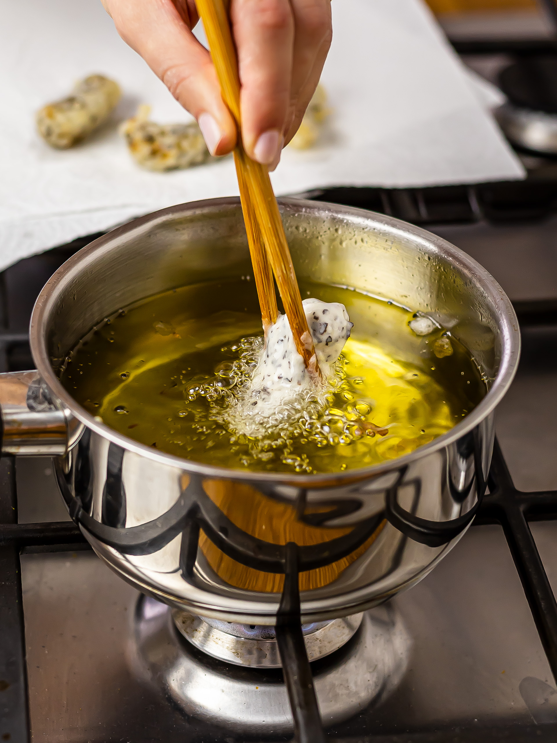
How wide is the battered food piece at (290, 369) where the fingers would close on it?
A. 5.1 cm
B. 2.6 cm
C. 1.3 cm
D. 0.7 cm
B
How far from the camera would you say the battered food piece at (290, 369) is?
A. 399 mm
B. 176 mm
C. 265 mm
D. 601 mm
A
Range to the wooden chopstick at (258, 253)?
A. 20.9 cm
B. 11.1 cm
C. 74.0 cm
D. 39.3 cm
D
